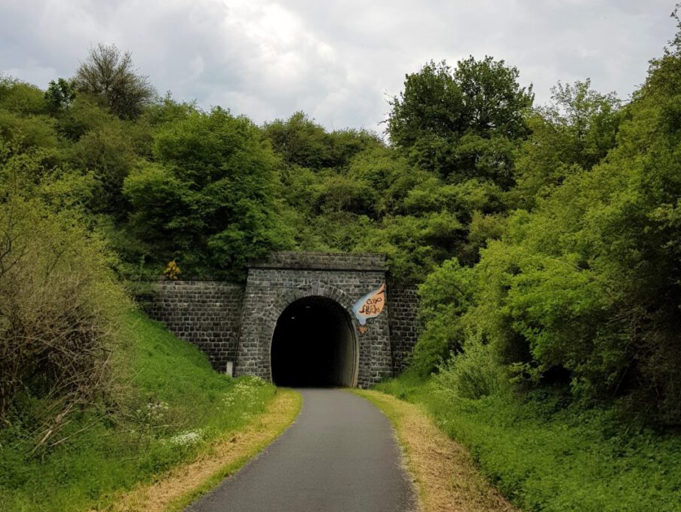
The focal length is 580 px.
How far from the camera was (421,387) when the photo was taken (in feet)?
63.7

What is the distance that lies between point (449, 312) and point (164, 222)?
12.9 metres

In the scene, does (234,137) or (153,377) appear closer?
(153,377)

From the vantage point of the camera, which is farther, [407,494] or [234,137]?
[234,137]

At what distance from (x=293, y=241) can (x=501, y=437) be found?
17.3m

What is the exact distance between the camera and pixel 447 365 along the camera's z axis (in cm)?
1819

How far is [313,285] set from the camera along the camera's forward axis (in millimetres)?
23788

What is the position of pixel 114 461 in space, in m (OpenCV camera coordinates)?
(-3.26, 2.95, 8.26)

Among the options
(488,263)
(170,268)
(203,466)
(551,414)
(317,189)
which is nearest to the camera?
(203,466)

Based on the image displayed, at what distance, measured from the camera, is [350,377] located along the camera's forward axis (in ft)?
82.2

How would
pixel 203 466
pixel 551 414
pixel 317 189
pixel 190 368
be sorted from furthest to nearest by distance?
pixel 317 189
pixel 190 368
pixel 551 414
pixel 203 466

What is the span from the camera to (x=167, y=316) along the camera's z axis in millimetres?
23015

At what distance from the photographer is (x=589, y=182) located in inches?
485

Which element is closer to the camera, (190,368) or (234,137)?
(190,368)

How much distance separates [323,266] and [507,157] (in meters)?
12.7

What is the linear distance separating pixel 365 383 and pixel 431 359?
3.98 metres

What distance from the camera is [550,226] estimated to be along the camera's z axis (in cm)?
1243

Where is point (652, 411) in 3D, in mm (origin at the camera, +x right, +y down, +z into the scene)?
(4634, 2303, 8732)

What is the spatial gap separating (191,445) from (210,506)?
3.02 meters

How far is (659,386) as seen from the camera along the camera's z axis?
28.9 ft

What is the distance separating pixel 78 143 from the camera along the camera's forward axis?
28606mm

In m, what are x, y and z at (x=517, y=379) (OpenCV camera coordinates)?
(3.72, 2.59, 12.27)

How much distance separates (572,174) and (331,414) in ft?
31.0
